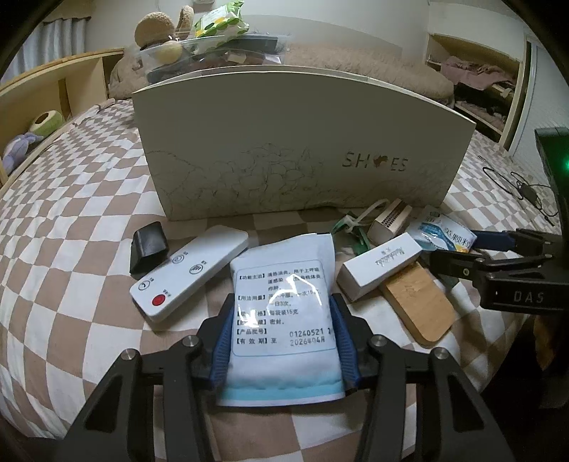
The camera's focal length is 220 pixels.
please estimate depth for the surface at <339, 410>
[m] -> 0.082
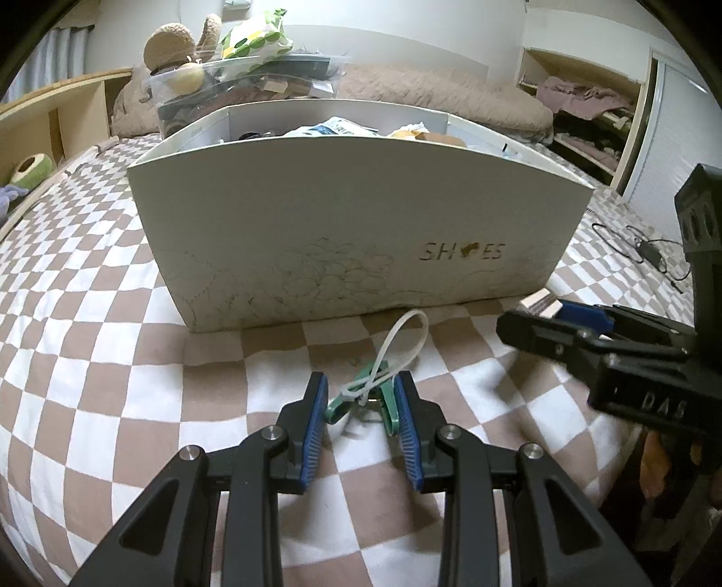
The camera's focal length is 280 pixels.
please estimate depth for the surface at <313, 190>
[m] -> 0.114
